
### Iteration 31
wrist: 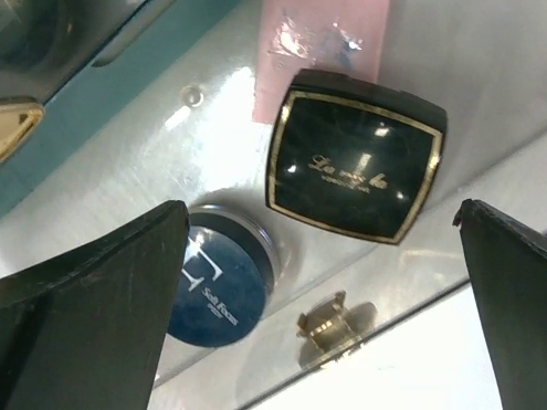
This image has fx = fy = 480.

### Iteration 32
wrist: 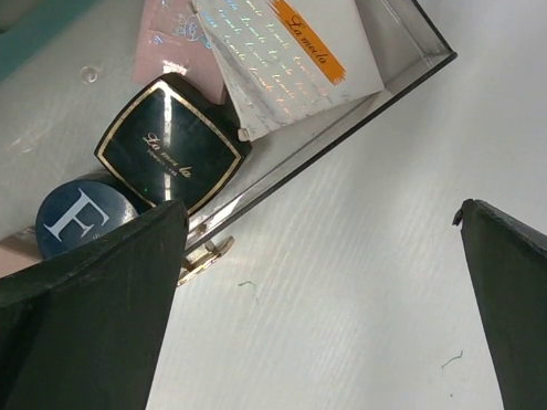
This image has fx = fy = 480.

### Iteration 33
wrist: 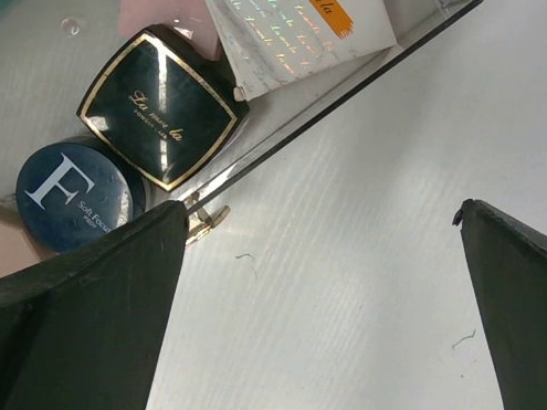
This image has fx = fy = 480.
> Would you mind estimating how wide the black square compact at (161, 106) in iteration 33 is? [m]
0.066 metres.
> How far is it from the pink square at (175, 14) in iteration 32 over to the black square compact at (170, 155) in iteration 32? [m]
0.075 metres.
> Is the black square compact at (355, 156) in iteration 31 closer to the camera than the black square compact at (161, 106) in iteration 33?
Yep.
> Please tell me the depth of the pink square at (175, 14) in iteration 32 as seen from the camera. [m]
0.255 metres.
